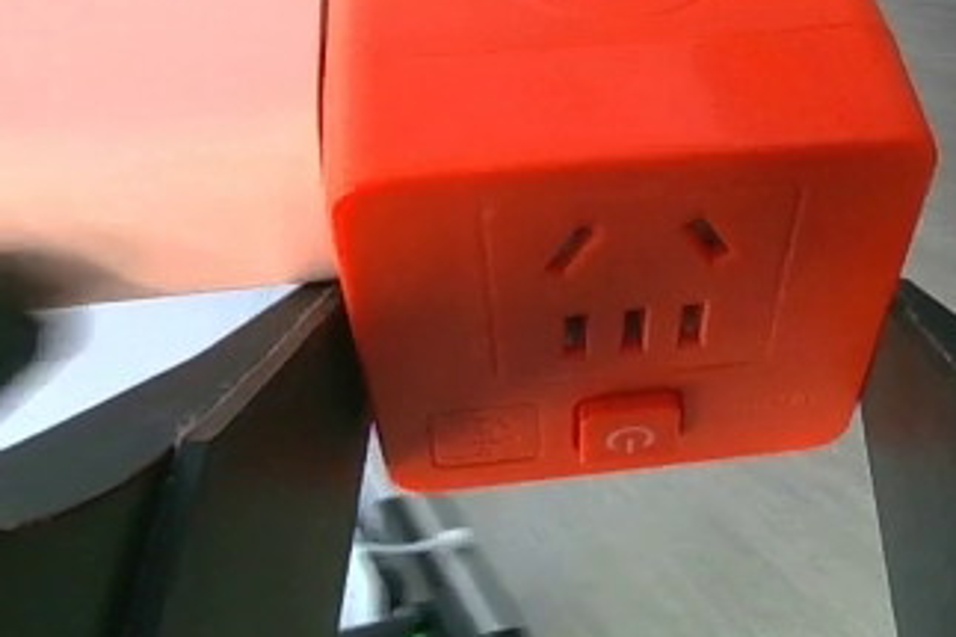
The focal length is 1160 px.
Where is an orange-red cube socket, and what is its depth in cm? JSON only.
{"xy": [628, 170], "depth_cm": 10.5}
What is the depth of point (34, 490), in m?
0.080
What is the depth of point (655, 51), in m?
0.113
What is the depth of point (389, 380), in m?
0.122
